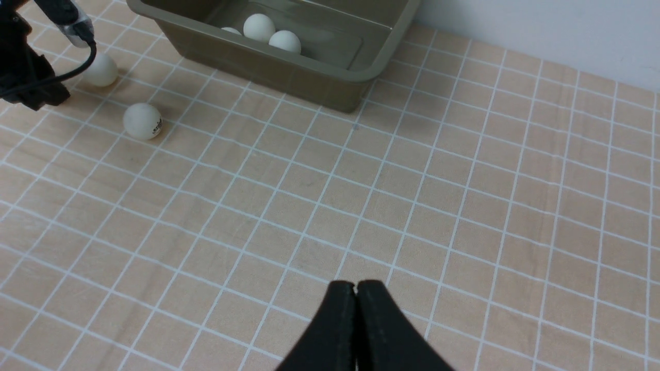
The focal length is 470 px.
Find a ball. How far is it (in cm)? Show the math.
Pixel: (143, 120)
Edge pixels: (142, 103), (142, 139)
Apparent size = 139 - 103 = 36 px
True size ≈ 4.0 cm
Depth = focal length * true size / apparent size = 470 * 4.0 / 36 = 52.2 cm
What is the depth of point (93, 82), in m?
0.551
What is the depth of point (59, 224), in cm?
47.2
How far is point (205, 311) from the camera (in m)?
0.432
